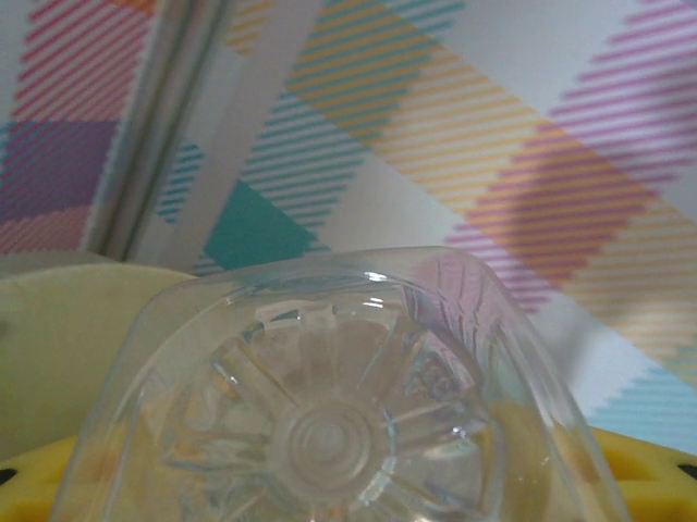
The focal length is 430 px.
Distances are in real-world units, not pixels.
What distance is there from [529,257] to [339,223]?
15.0 centimetres

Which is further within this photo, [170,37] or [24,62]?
[170,37]

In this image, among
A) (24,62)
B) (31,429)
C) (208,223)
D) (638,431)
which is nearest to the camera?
(24,62)

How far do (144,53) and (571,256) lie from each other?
34.9 cm

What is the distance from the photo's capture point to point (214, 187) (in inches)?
15.32

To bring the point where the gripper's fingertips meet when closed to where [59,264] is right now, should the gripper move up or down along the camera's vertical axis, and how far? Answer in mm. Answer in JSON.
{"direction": "up", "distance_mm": 34}

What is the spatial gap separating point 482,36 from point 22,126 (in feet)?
1.016

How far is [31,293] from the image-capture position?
0.784ft

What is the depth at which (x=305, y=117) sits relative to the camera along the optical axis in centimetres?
33.9

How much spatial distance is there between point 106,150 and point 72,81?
0.257 feet

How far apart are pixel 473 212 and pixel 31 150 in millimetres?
319

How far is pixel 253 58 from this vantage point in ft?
1.110

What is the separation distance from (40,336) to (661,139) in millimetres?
404

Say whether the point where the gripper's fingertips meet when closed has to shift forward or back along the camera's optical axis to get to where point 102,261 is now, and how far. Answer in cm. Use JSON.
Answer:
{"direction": "forward", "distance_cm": 18.0}

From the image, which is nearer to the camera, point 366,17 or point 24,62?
point 24,62

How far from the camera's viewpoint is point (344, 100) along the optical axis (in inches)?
12.79

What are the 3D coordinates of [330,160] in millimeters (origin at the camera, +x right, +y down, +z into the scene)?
(-9, -82, 344)

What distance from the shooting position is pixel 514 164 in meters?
0.299

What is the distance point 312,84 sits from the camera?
1.080 feet

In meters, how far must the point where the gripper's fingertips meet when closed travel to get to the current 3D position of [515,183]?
0.259

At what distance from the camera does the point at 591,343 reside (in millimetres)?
318

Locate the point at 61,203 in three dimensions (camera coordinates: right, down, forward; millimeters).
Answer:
(-235, -49, 355)

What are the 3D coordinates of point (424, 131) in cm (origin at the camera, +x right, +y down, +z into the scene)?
(6.0, -9.6, 31.2)

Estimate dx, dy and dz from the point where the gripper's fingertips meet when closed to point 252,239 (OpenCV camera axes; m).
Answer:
(-0.084, -0.056, 0.300)

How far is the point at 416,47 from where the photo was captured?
0.296 meters

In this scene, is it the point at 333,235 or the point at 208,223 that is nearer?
the point at 333,235

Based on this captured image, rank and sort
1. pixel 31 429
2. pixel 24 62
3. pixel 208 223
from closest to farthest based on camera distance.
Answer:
pixel 24 62, pixel 31 429, pixel 208 223
